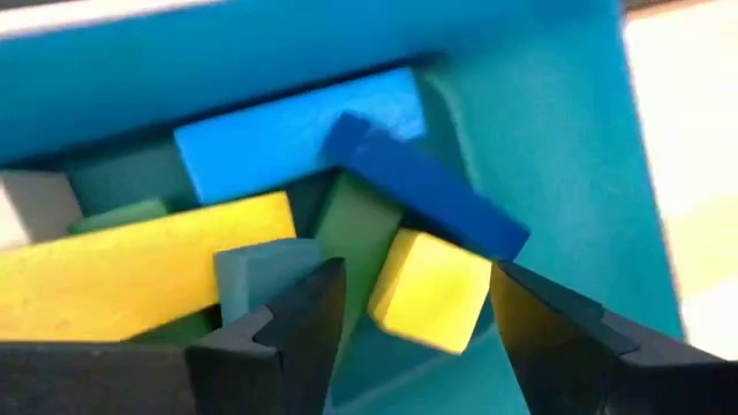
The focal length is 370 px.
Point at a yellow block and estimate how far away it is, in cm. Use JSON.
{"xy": [429, 287], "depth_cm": 11.7}
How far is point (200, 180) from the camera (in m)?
0.103
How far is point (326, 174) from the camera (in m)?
0.131
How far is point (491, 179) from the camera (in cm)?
14.4
